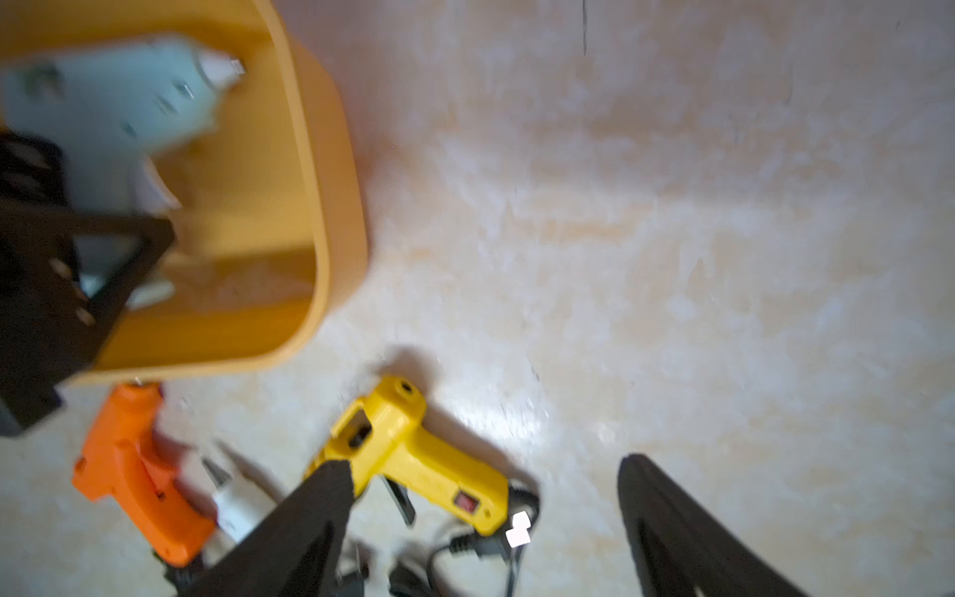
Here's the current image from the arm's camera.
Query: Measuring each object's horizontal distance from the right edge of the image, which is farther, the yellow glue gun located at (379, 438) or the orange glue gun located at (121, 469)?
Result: the orange glue gun
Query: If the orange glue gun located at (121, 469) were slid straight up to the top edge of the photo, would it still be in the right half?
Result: no
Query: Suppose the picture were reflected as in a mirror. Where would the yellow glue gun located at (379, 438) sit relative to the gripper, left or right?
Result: right
